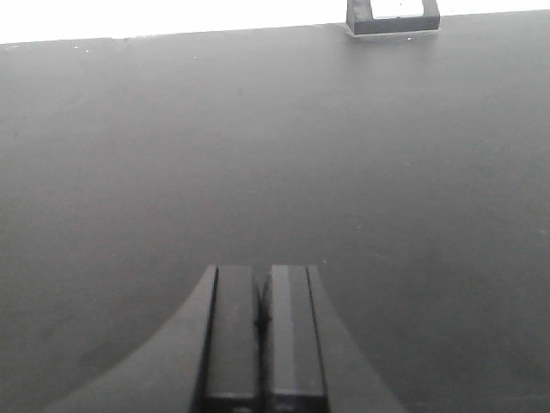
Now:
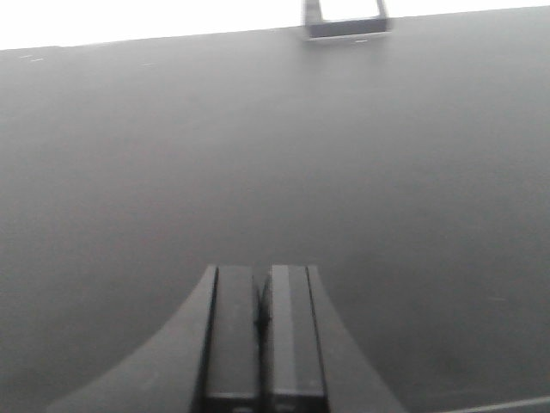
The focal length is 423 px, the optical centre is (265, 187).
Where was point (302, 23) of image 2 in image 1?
[347, 20]
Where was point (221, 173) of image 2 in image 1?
[273, 168]
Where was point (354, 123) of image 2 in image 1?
[405, 121]
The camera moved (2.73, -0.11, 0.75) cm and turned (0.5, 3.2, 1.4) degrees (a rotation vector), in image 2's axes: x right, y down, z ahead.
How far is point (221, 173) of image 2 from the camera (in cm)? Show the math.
Match in image 1: (273, 168)
Lens distortion: small
With the camera's turn undone = (273, 168) rotated by (-0.5, -3.2, -1.4) degrees = (249, 172)
Parallax in x = 249 − 221 = 28 px
Pixels from centre = 249 − 265 = -16 px
Depth = (focal length × move right − pixels from centre × move ahead) / parallax = (423 × 2.73 − (-16) × 0.75) / 28 = (1154.79 − (-12)) / 28 = 1166.79 / 28 = 41.7 cm
